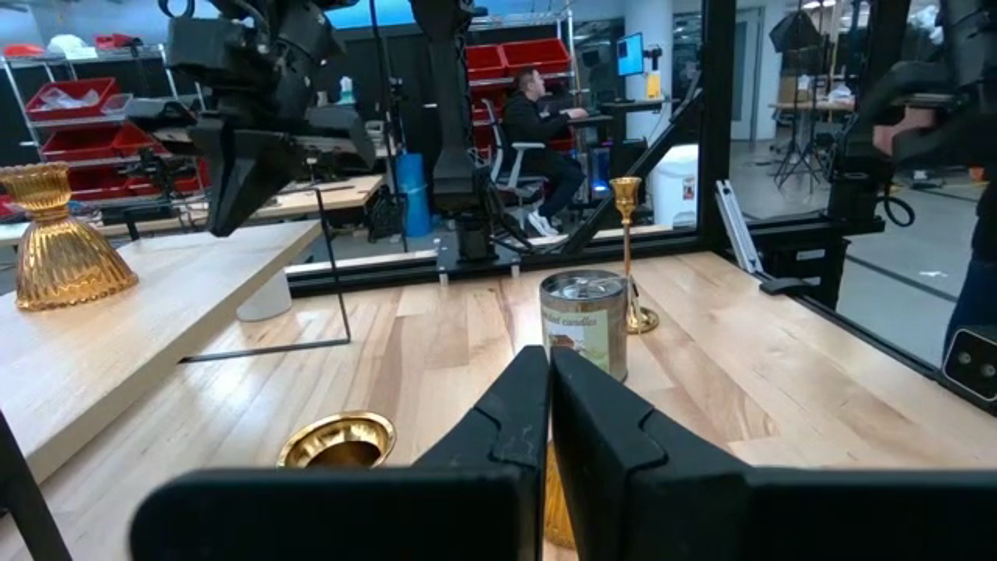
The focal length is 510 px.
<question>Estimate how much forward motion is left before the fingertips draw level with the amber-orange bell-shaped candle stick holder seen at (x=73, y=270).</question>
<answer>22.6cm.</answer>
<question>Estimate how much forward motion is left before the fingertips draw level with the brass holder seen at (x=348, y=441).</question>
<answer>19.9cm.</answer>
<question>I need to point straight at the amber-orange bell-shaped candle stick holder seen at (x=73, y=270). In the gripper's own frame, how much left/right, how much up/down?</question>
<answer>30.4cm to the left, 5.1cm down.</answer>
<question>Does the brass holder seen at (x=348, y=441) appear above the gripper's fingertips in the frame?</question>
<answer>Nope.</answer>
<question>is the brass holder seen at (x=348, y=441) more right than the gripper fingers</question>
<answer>Nope.</answer>
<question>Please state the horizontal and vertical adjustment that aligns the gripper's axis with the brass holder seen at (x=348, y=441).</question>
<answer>12.0cm to the left, 16.9cm down.</answer>
